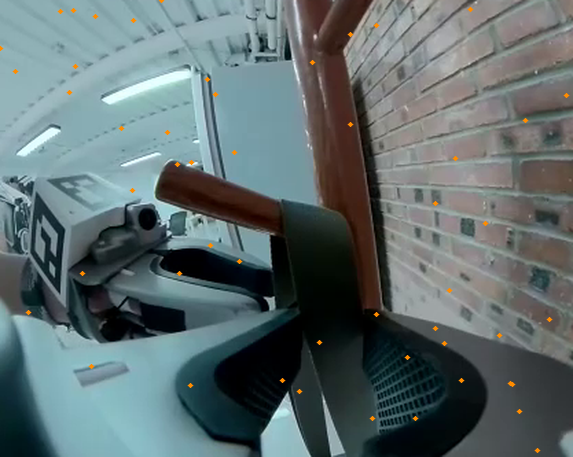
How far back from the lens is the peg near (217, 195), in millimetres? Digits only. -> 89
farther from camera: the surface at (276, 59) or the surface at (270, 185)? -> surface at (276, 59)
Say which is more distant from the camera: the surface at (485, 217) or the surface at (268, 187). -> surface at (268, 187)
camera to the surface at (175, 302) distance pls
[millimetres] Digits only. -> 114
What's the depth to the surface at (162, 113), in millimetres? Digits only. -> 3777
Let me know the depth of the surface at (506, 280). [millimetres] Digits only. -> 253
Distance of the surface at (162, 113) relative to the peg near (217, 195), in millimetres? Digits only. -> 5062
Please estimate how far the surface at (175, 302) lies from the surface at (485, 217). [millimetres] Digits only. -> 481
